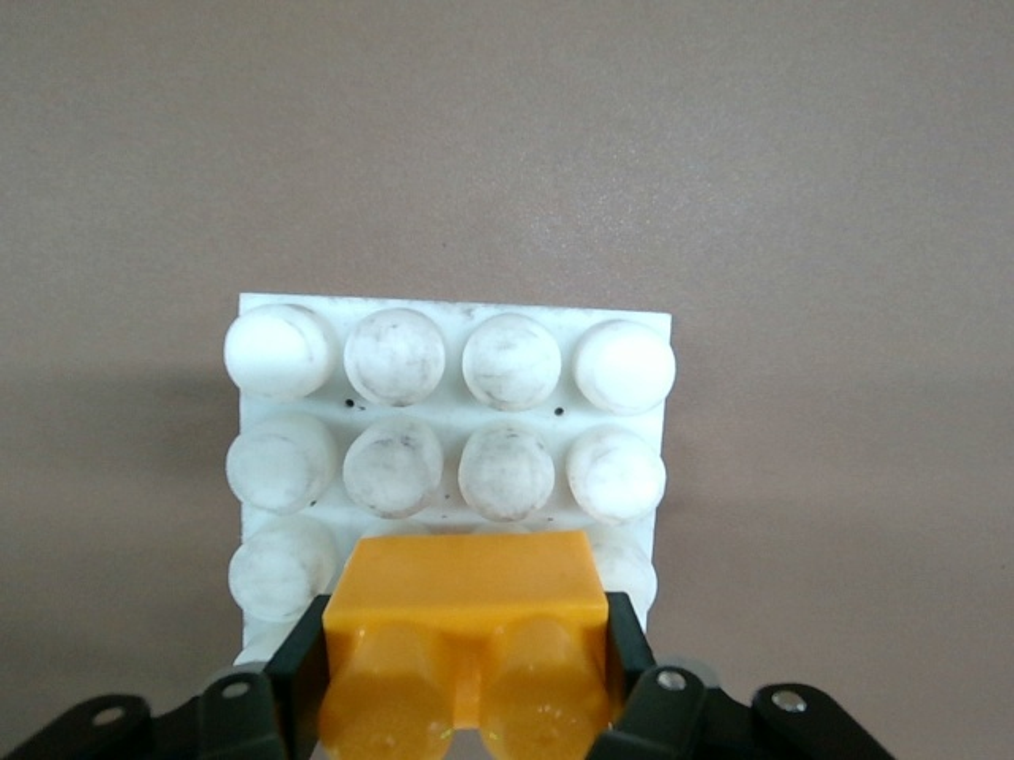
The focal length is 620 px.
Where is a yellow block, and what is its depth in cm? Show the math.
Pixel: (455, 632)
Edges: (328, 645), (604, 645)
Size in pixels = 604 - 328 = 276 px
Actual size ≈ 6.1 cm
Depth = focal length * actual size / size in pixels = 620 * 6.1 / 276 = 13.7 cm
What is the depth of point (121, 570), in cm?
19.6
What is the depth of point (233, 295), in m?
0.186
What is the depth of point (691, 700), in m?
0.106
